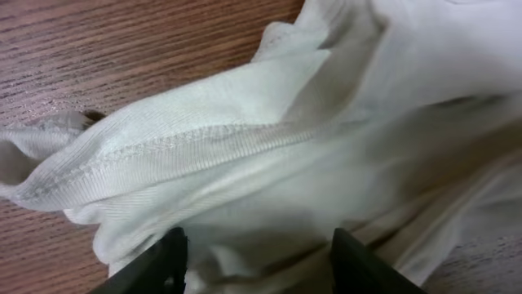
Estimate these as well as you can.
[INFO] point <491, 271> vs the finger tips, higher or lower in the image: lower
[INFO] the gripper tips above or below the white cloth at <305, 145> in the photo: below
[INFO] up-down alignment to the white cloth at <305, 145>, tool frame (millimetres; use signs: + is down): -28
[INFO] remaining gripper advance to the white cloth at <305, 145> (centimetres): 2
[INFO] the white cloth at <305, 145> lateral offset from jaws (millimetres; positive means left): -18
